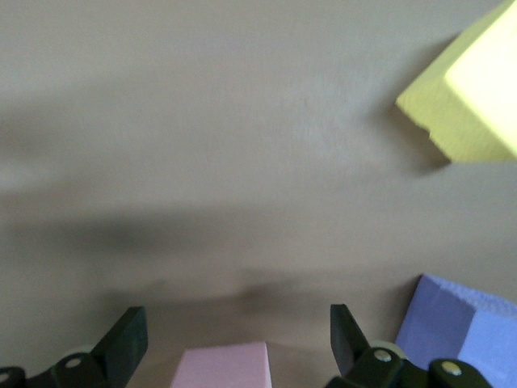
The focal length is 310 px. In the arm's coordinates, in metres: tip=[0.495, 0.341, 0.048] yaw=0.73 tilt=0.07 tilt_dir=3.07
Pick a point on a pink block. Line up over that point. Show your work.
Pink block: at (236, 365)
Where the gripper would land: (247, 275)
Gap right in the image ~ -0.006 m
Gap up in the image ~ -0.053 m
Image right, in the arm's axes = (cos(yaw), sin(yaw)) = (cos(0.73), sin(0.73)) = (0.745, 0.667)
Image up, in the arm's axes = (-sin(yaw), cos(yaw)) = (-0.667, 0.745)
Move = gap right * image right + gap up * image up = -0.006 * (0.745, 0.667) + (-0.053) * (-0.667, 0.745) = (0.031, -0.043) m
New position = tip + move = (0.495, 0.341) + (0.031, -0.043) = (0.526, 0.298) m
Length of the move = sqrt(0.031**2 + (-0.043)**2) = 0.053 m
Already lined up (within 0.02 m)? 0.053 >= 0.02, so no
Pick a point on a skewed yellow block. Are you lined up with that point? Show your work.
Skewed yellow block: at (462, 99)
Where the gripper would land: (247, 275)
Gap right in the image ~ 0.113 m
Gap up in the image ~ 0.107 m
Image right, in the arm's axes = (cos(yaw), sin(yaw)) = (cos(0.73), sin(0.73)) = (0.745, 0.667)
Image up, in the arm's axes = (-sin(yaw), cos(yaw)) = (-0.667, 0.745)
Move = gap right * image right + gap up * image up = 0.113 * (0.745, 0.667) + 0.107 * (-0.667, 0.745) = (0.013, 0.155) m
New position = tip + move = (0.495, 0.341) + (0.013, 0.155) = (0.508, 0.496) m
Length of the move = sqrt(0.013**2 + 0.155**2) = 0.156 m
Lined up (within 0.02 m)? 0.156 >= 0.02, so no
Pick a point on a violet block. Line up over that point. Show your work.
Violet block: at (456, 321)
Where the gripper would land: (247, 275)
Gap right in the image ~ 0.118 m
Gap up in the image ~ -0.010 m
Image right, in the arm's axes = (cos(yaw), sin(yaw)) = (cos(0.73), sin(0.73)) = (0.745, 0.667)
Image up, in the arm's axes = (-sin(yaw), cos(yaw)) = (-0.667, 0.745)
Move = gap right * image right + gap up * image up = 0.118 * (0.745, 0.667) + (-0.010) * (-0.667, 0.745) = (0.095, 0.071) m
New position = tip + move = (0.495, 0.341) + (0.095, 0.071) = (0.590, 0.412) m
Length of the move = sqrt(0.095**2 + 0.071**2) = 0.119 m
Already lined up (within 0.02 m)? 0.119 >= 0.02, so no
